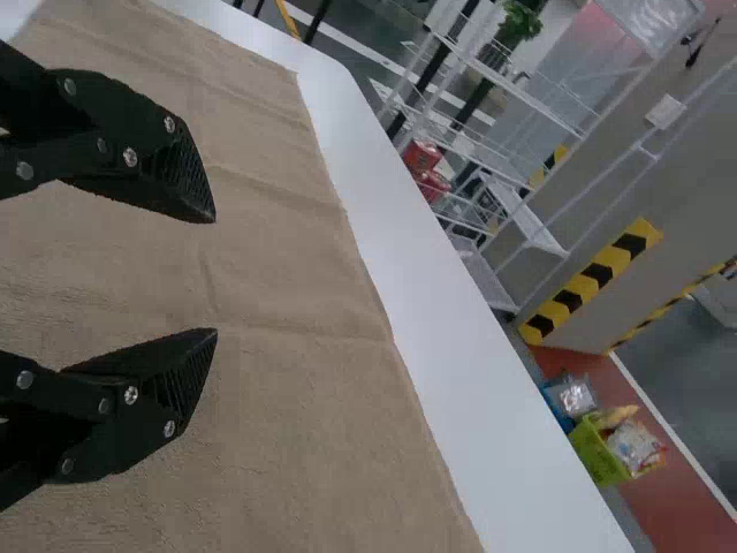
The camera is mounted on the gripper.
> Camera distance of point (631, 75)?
The z-distance from the camera to point (631, 75) is 205.8cm.
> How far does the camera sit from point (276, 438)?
In camera coordinates, point (276, 438) has a depth of 26.7cm.
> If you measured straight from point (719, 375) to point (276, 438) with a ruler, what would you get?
A straight line from point (719, 375) to point (276, 438) would be 467.7cm long.
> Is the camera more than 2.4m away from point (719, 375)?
Yes.
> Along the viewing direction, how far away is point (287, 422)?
Looking through the camera, point (287, 422) is about 28.0cm away.
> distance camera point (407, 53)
Point (407, 53) lies at roughly 699.7cm from the camera.
